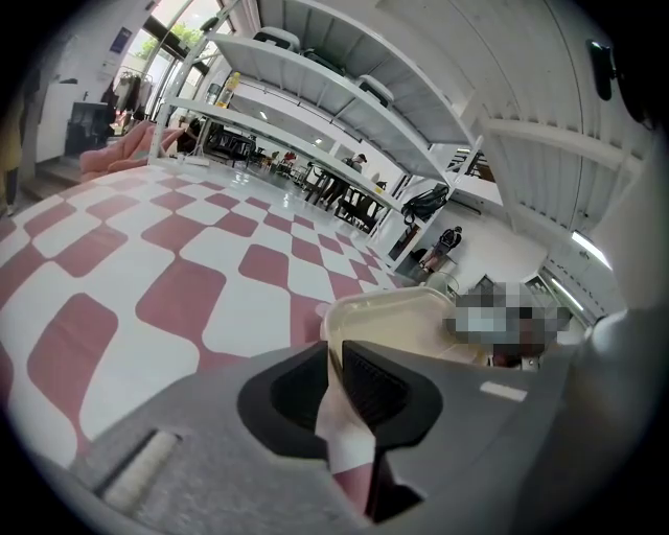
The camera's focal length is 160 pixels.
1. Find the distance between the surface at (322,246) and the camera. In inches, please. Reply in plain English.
15.1 in.
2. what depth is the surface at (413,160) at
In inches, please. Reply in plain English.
The depth is 46.0 in.
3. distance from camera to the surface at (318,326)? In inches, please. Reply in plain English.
7.0 in.
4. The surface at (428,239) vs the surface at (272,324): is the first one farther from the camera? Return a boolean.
True
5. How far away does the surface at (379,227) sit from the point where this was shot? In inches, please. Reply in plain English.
Around 73.4 in.
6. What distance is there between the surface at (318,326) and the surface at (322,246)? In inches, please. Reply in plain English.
Roughly 9.4 in.
